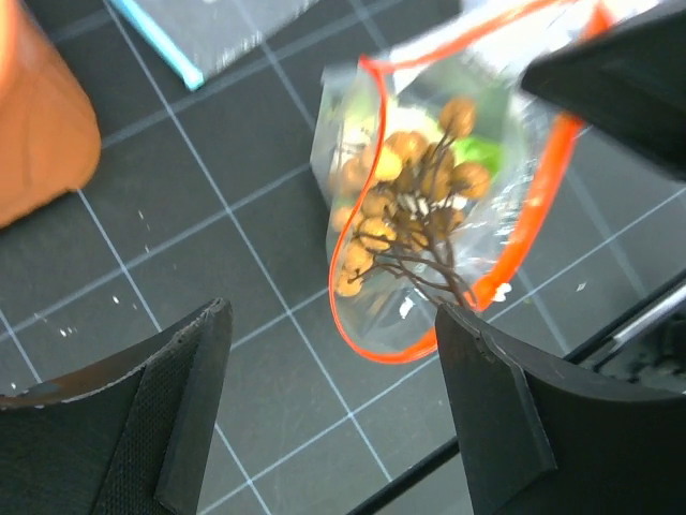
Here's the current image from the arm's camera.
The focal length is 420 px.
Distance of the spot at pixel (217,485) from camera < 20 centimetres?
No
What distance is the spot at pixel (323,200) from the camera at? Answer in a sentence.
The distance from the camera to the spot at pixel (323,200) is 39.6 centimetres.
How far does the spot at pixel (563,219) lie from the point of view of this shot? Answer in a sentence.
Looking through the camera, the spot at pixel (563,219) is about 42.6 centimetres away.
